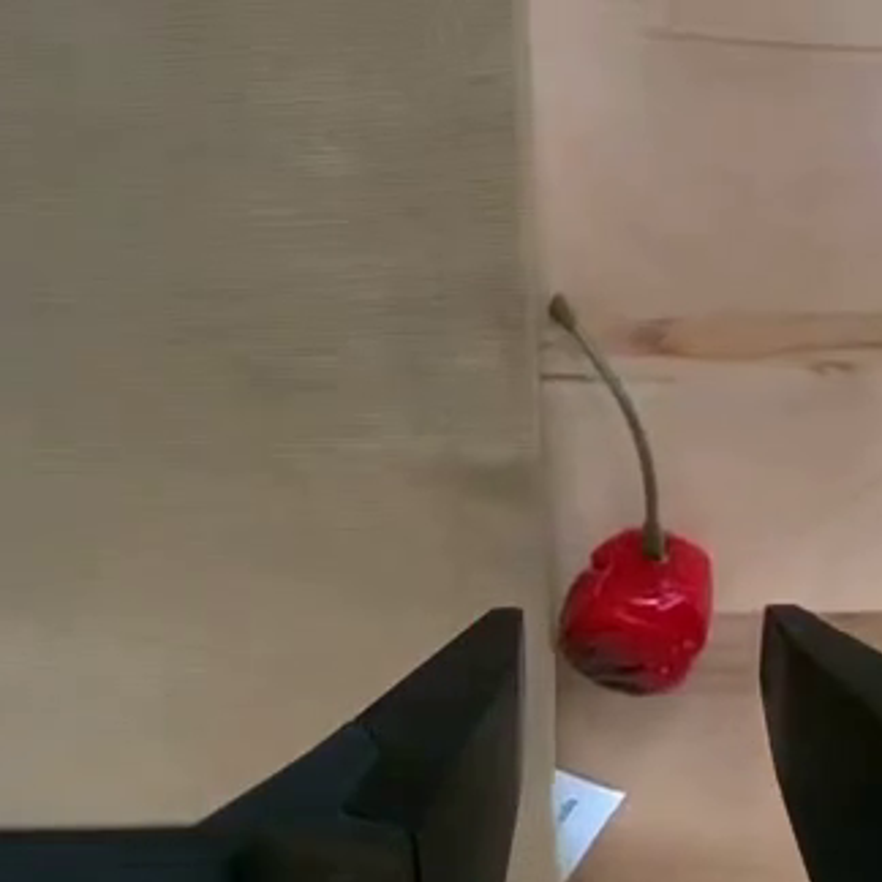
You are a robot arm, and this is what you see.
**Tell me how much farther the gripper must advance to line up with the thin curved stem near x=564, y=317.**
1.6 cm

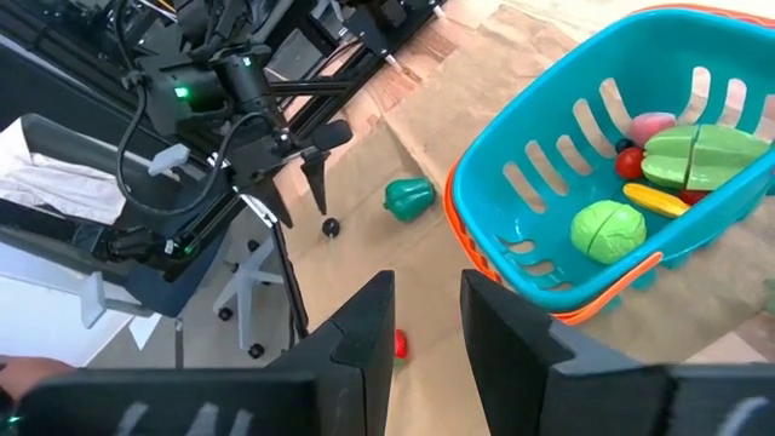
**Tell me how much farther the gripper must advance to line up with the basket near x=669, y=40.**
23.0 cm

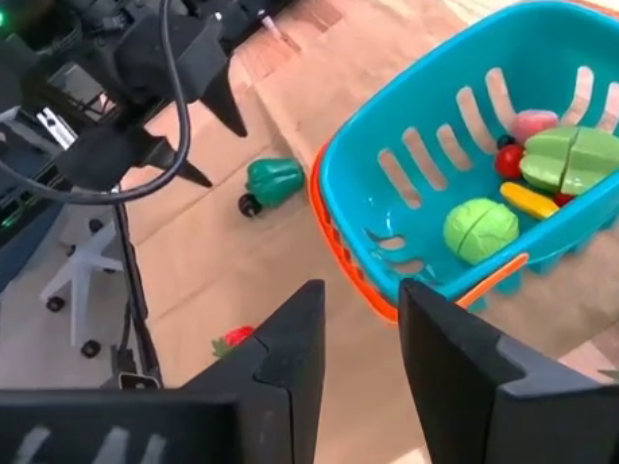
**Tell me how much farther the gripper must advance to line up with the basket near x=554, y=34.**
24.7 cm

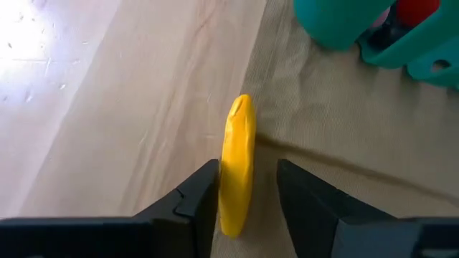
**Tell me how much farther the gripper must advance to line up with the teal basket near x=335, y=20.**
2.2 cm

